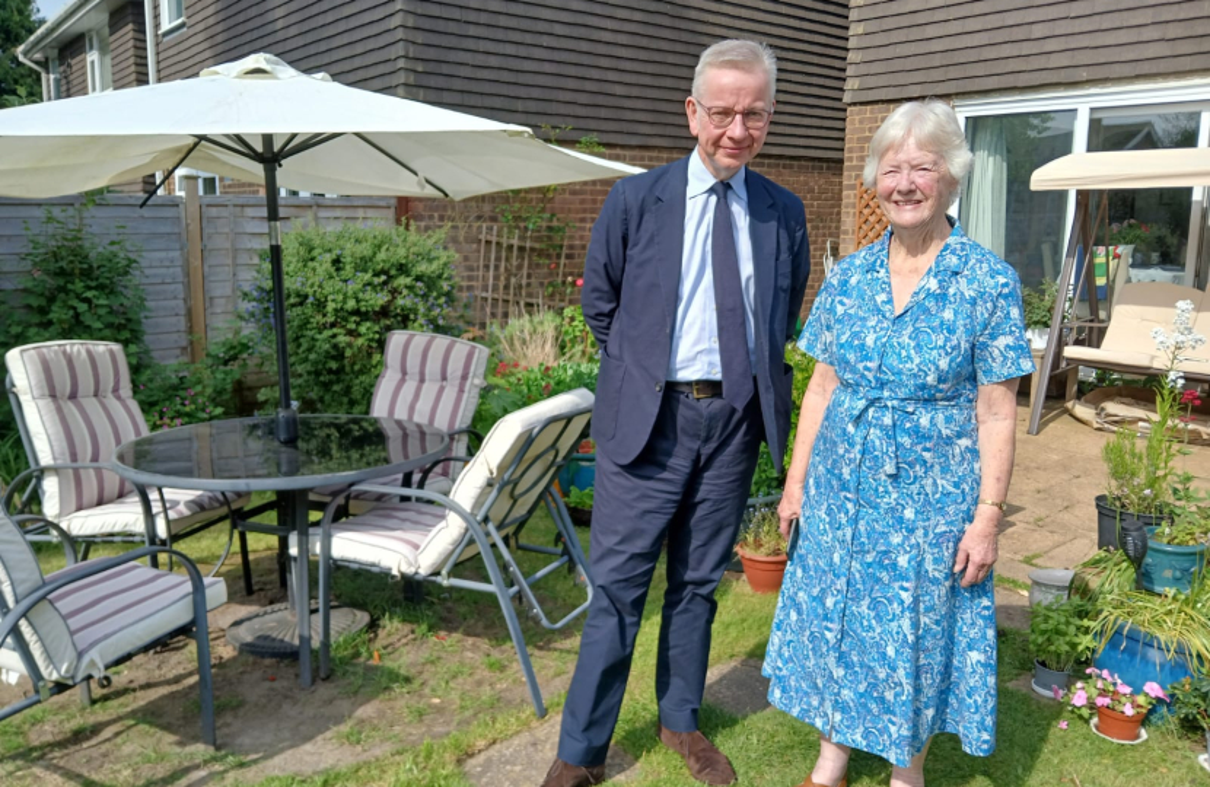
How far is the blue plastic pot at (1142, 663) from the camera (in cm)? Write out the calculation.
Edges: (1118, 627), (1192, 675)
True size ≈ 28.3 cm
Size in pixels = √((1192 - 1118)² + (675 - 627)²) = 88 px
Focal length ≈ 960 px
Depth = focal length · true size / size in pixels = 960 · 28.3 / 88 = 308.7 cm
